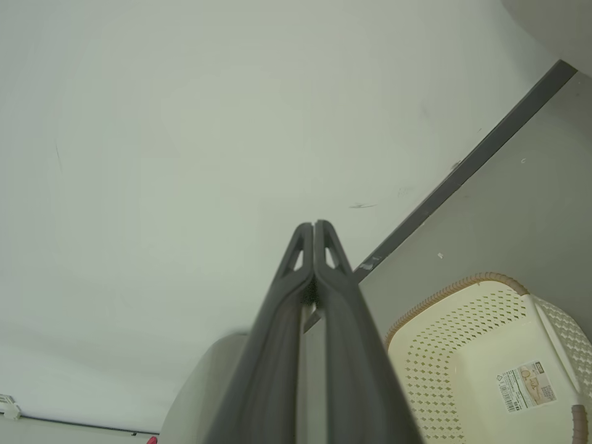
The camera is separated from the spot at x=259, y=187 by 66.3 centimeters.
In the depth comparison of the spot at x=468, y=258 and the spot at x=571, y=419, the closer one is the spot at x=571, y=419.
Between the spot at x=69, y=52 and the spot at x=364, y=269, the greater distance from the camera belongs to the spot at x=364, y=269.
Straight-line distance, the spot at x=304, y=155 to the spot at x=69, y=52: 41.3 centimeters.
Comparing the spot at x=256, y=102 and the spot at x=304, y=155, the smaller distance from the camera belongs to the spot at x=256, y=102.
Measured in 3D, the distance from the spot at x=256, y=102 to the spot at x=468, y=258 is 47.4 centimeters.
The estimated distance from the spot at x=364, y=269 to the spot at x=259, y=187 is 39.4 centimeters.
